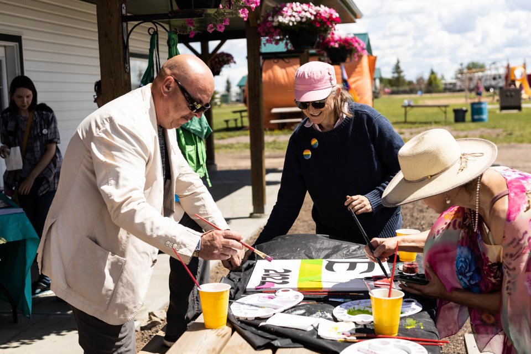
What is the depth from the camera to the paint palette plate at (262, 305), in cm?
248.0
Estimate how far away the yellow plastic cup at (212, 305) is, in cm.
229.9
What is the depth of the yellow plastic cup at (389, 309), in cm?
212.1
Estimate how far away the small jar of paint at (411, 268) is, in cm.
286.3
